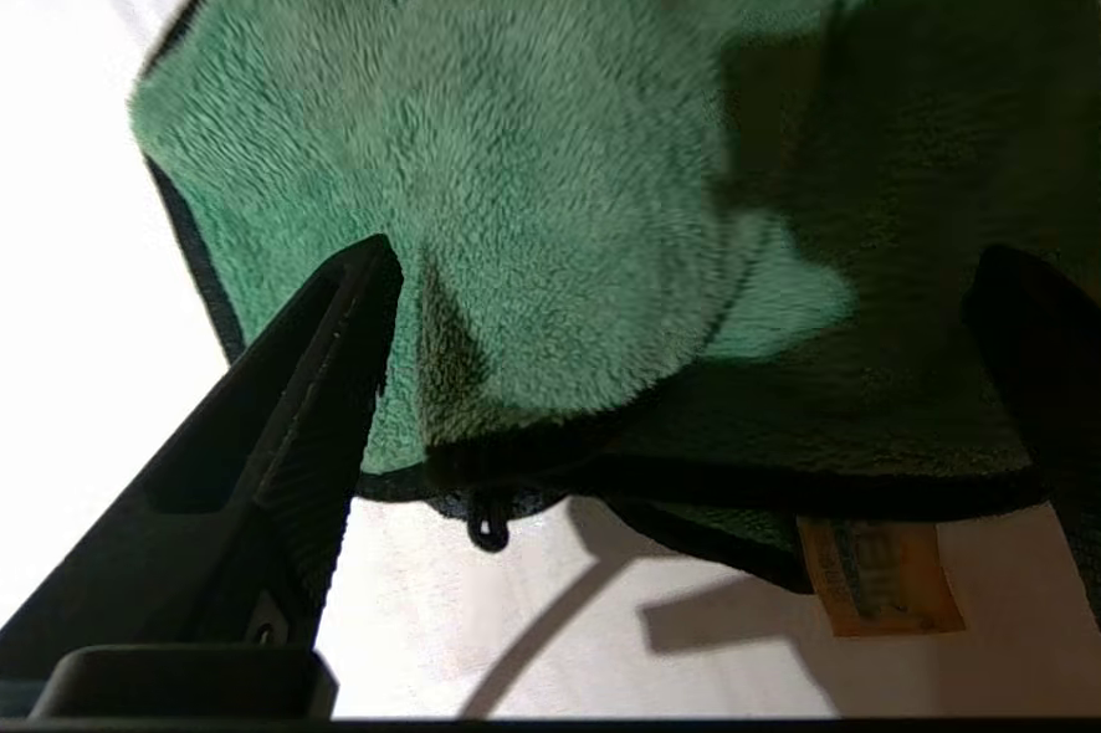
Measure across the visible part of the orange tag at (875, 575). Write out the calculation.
True size ~ 2.9 cm
Edges: (810, 578), (944, 573)
Size in the image = sqrt((944 - 810)**2 + (578 - 573)**2) = 134 px
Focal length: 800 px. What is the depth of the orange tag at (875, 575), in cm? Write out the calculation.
Distance = focal length * true size / size in the image = 800 * 2.9 / 134 = 17.3 cm
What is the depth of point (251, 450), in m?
0.084
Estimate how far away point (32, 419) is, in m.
0.185
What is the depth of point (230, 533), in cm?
7.2
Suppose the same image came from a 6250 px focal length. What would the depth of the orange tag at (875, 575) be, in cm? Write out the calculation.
Distance = focal length * true size / size in the image = 6250 * 2.9 / 134 = 135.3 cm
